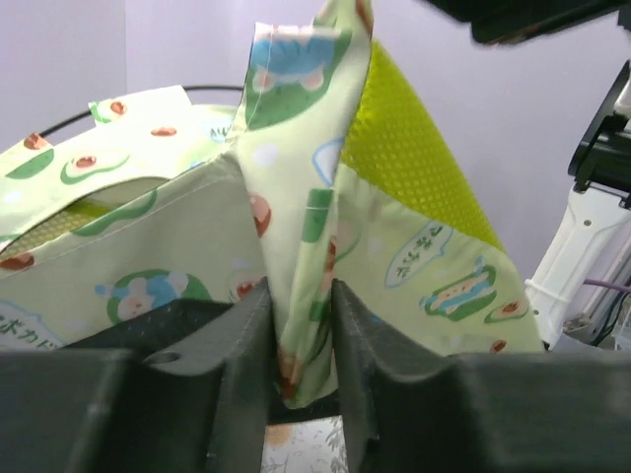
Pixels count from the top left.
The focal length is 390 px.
Query: I'd like the distance from the camera to the spot at (599,186).
1) 61.0 centimetres
2) 88.4 centimetres
3) 128.0 centimetres
4) 42.1 centimetres
Result: 4)
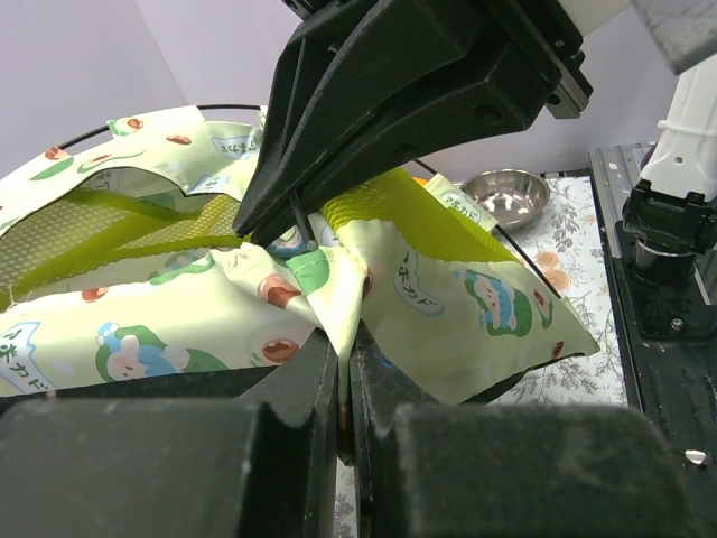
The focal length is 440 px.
Query: I'd like the distance from the camera to the spot at (562,464).
1) 1.4 centimetres
2) 3.1 centimetres
Result: 2)
